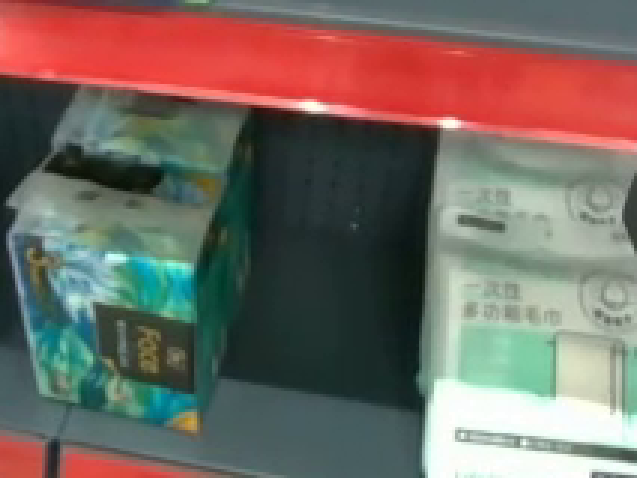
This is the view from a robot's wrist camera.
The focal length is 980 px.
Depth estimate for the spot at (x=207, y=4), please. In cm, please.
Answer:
Depth: 46.5cm.
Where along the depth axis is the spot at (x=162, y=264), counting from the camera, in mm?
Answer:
Its depth is about 627mm.
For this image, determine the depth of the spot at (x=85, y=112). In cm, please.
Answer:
70.7cm or so.
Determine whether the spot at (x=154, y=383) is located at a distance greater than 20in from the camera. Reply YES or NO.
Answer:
YES
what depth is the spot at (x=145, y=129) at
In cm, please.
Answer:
It's about 70.0cm away.
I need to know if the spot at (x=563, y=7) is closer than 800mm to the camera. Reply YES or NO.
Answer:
YES
